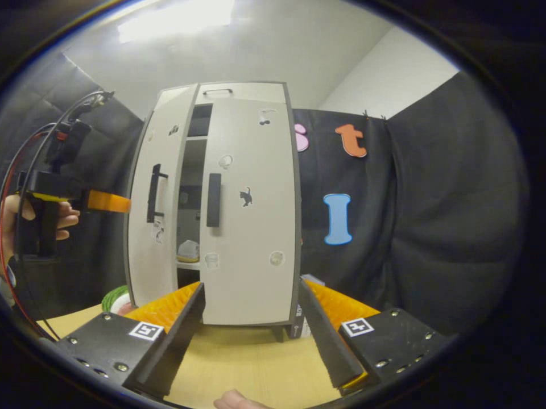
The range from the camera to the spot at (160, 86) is 55in.
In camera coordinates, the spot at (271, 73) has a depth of 66in.
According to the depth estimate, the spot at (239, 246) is 18in from the camera.
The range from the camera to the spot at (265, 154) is 21in.
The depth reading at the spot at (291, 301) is 18in.
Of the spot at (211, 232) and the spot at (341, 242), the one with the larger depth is the spot at (341, 242).
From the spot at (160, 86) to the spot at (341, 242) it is 100in.
